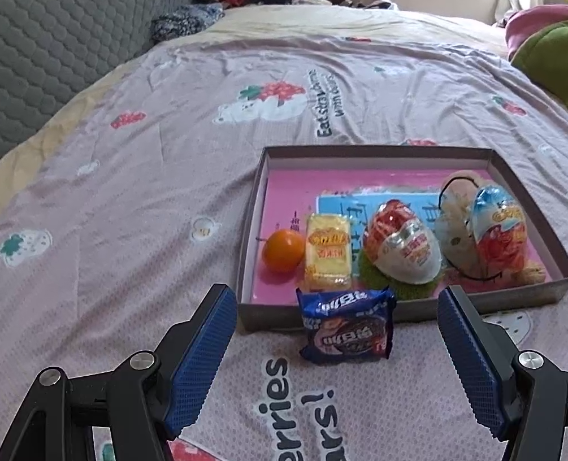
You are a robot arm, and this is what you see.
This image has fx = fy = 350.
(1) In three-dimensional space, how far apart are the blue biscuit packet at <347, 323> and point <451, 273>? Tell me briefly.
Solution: Roughly 128 millimetres in a straight line.
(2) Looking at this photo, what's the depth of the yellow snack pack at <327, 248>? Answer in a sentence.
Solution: That's 290 millimetres.
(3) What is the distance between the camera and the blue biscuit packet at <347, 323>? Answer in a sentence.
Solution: It's about 218 millimetres away.
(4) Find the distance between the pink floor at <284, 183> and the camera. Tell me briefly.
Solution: 401 millimetres, roughly.
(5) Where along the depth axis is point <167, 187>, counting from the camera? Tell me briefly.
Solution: Close to 403 millimetres.
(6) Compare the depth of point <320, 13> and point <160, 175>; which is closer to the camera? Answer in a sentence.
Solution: That's point <160, 175>.
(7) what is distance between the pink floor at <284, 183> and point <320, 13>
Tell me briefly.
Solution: Around 1190 millimetres, point to point.
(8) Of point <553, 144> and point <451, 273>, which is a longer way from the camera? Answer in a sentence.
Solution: My answer is point <553, 144>.
